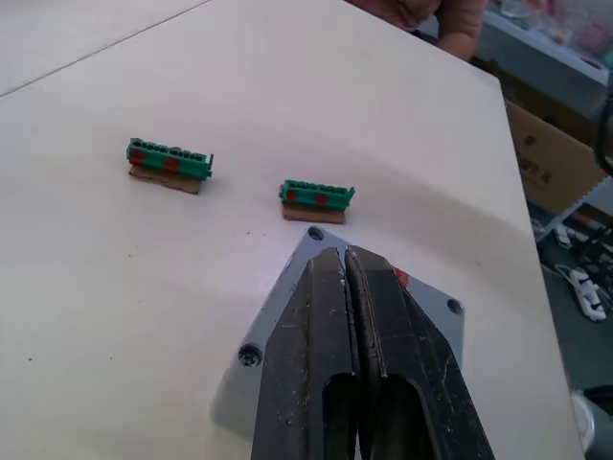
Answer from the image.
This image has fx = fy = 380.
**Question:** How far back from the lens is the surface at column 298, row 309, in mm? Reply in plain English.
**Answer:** I'd say 71 mm.

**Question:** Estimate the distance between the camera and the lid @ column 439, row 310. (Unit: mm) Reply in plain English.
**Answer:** About 159 mm from the camera.

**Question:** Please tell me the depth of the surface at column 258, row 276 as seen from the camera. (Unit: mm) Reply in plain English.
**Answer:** About 204 mm.

